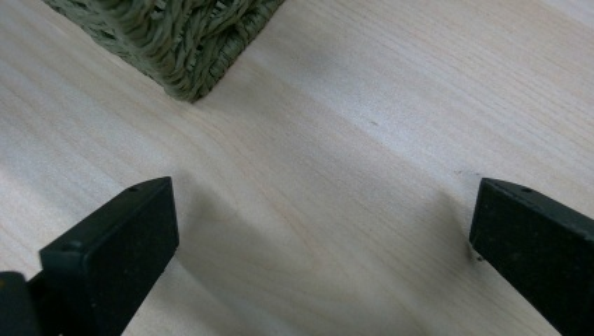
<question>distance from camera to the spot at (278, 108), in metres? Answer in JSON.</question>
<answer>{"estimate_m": 0.113}</answer>
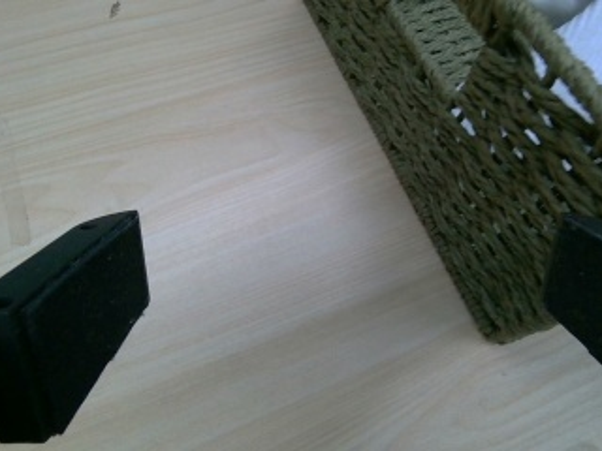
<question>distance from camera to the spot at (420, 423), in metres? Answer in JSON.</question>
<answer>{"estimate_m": 0.182}</answer>
